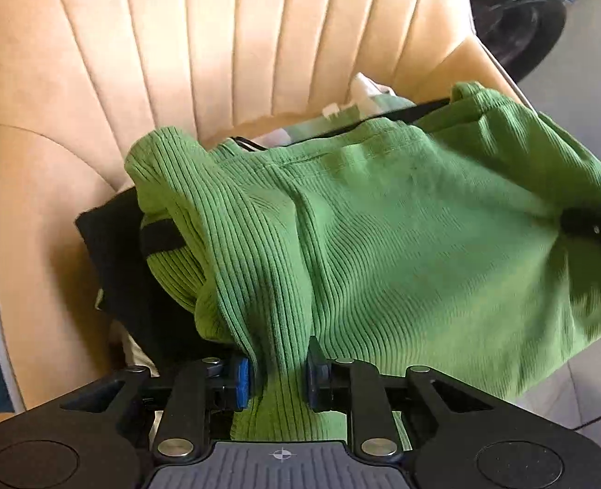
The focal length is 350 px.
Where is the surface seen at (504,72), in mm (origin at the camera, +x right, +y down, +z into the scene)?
(232, -197, 306)

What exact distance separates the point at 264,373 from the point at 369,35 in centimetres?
34.4

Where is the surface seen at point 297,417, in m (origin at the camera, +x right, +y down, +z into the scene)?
(-0.001, 0.061, 0.111)

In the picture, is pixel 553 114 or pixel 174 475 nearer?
pixel 174 475

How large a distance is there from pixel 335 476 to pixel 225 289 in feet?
0.230

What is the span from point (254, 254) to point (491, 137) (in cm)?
20.6

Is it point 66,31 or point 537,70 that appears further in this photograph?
point 537,70

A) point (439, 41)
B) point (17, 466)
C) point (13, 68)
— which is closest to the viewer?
point (17, 466)

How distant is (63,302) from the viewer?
0.163 m

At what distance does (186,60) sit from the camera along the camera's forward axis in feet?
0.847

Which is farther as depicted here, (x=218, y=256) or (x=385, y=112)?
(x=385, y=112)

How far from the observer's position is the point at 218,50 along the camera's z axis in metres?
0.269

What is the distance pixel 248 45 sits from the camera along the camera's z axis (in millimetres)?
281

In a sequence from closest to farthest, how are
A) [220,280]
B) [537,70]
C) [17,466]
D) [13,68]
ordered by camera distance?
[17,466] < [220,280] < [13,68] < [537,70]

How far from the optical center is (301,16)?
0.273 meters

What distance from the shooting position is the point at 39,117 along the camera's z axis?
0.177m

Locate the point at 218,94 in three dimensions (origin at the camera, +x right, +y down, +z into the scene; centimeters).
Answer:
(-8.0, -15.3, 32.2)

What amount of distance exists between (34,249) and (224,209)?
13.3 centimetres

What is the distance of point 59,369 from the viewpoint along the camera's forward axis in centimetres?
13.9

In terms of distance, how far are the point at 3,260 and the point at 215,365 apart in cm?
14.2

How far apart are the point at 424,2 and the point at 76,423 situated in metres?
0.410

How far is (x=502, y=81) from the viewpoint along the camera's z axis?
0.299 metres

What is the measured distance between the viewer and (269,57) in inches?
12.07
